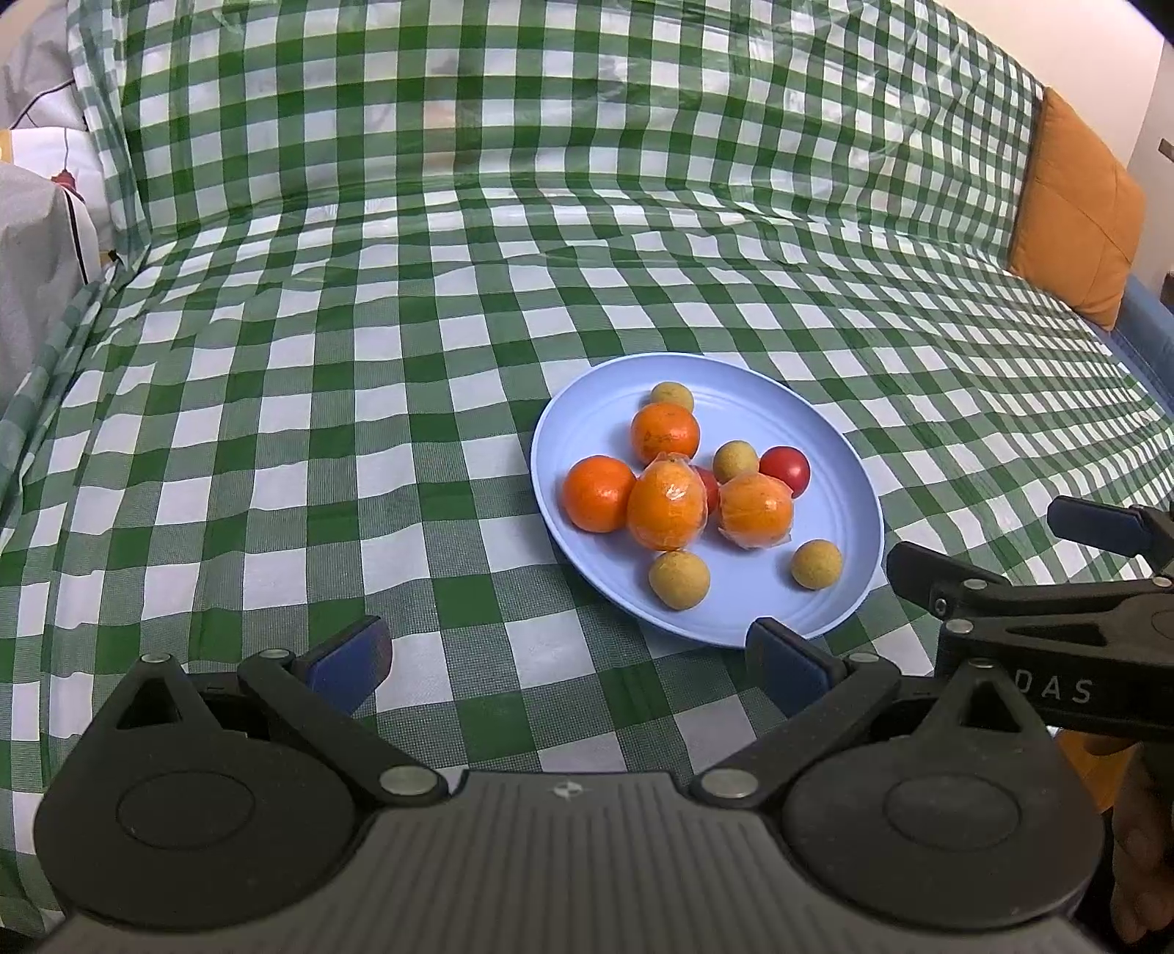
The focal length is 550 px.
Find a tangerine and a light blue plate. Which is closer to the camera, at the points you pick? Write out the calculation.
Tangerine: pixel (596, 488), depth ~ 26.0 cm
Light blue plate: pixel (585, 419), depth ~ 31.8 cm
Compare the depths: 26.0 < 31.8
Answer: tangerine
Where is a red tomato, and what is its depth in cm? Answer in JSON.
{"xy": [784, 465], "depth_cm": 29.4}
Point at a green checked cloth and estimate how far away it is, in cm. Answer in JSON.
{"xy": [385, 223], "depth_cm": 45.1}
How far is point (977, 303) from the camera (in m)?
0.59
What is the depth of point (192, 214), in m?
0.42
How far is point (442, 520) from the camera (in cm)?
26.9
